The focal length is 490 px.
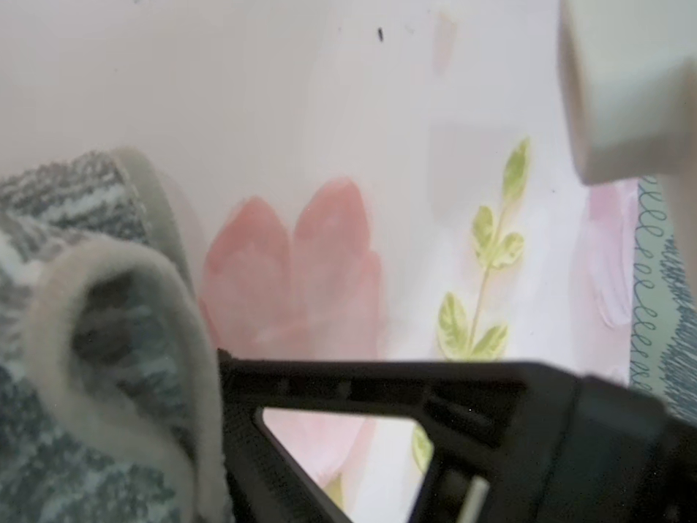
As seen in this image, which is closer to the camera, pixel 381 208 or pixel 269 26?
pixel 269 26

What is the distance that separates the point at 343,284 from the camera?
16.4 cm

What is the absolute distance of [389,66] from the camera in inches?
6.61

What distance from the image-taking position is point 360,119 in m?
0.162

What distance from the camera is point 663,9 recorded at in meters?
0.090

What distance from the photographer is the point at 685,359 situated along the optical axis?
15.66 inches

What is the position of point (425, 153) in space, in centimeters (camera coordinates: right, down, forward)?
(2.4, -3.5, 18.6)

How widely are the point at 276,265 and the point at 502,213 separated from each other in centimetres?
11.5

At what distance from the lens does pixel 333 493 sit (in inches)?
6.78

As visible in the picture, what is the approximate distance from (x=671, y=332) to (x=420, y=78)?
0.305 meters

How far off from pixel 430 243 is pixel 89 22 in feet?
0.439

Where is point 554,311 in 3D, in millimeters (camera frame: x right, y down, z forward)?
(92, 23, 268)

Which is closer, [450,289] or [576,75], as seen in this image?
[576,75]

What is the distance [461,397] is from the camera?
91 mm

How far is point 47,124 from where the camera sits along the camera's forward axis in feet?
0.307

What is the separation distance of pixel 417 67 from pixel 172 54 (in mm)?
91

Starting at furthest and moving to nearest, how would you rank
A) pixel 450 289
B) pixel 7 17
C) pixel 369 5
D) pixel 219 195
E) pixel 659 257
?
pixel 659 257, pixel 450 289, pixel 369 5, pixel 219 195, pixel 7 17

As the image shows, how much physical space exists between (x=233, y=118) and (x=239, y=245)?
0.032 m

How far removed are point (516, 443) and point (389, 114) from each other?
0.115 metres

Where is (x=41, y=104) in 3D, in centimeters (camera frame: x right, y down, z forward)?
(-6.5, -3.2, 9.2)

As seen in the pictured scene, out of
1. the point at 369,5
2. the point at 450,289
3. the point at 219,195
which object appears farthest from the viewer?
the point at 450,289

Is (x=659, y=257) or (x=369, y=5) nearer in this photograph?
(x=369, y=5)

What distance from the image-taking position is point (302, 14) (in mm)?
141
